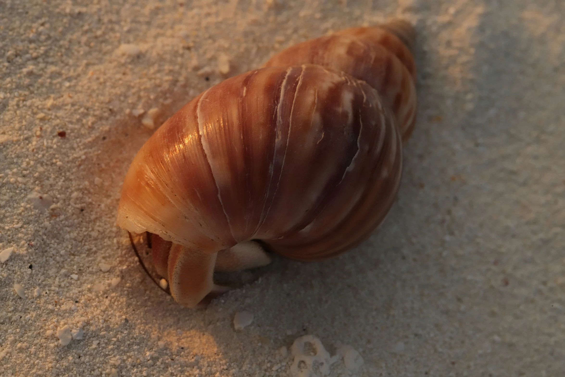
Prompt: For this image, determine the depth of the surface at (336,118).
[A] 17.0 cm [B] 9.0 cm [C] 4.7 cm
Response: [B]

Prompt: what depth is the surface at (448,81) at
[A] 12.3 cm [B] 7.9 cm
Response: [A]

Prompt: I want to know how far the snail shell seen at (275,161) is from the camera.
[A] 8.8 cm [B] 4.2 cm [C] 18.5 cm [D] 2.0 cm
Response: [A]

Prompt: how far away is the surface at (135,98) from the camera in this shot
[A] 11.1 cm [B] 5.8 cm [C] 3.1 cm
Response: [A]

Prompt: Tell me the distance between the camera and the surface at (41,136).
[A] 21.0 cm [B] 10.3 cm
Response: [B]

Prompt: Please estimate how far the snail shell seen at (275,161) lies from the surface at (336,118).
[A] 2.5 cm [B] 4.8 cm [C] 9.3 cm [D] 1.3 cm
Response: [D]

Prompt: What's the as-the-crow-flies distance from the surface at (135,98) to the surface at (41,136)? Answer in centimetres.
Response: 2.0 cm.

